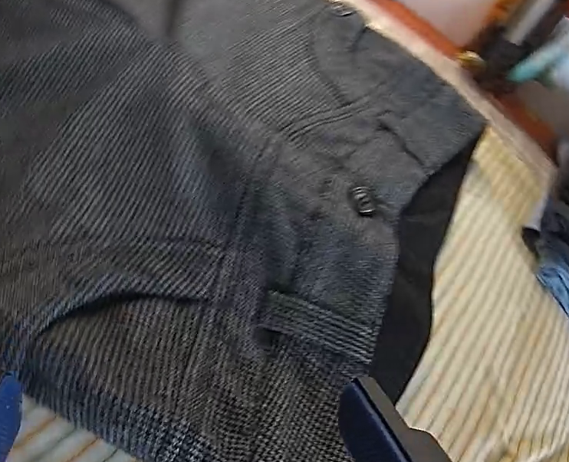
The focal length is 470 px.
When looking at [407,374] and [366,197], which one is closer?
[407,374]

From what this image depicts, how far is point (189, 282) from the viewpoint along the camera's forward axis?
8.52 inches

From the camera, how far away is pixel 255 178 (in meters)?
0.246

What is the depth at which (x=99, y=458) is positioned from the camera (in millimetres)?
172

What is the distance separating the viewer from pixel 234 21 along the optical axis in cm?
35.1

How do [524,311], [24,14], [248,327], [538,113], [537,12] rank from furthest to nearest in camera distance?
[538,113] > [537,12] > [524,311] > [24,14] > [248,327]

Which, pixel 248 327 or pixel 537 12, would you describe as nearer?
pixel 248 327

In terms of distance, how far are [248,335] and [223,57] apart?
7.95 inches

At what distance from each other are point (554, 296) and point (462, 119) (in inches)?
6.24

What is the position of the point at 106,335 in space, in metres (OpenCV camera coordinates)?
(-0.071, 0.043, 0.180)

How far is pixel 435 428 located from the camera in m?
0.241

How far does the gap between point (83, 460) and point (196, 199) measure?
13.8 centimetres

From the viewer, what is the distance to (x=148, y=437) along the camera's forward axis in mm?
164

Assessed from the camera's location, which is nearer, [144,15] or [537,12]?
[144,15]

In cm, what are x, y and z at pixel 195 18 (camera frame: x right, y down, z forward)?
(-5.7, -15.2, 31.2)

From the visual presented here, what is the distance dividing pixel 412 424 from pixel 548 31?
414 millimetres

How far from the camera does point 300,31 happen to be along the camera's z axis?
1.239 feet

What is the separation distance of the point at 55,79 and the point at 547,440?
1.277 ft

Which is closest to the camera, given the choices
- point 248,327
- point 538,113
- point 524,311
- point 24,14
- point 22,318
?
point 22,318

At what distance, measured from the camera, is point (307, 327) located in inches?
8.58

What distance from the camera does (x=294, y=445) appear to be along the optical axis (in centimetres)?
18.1

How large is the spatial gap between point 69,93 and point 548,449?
0.379 m

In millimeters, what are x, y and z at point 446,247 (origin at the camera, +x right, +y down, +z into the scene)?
(113, 10, 316)
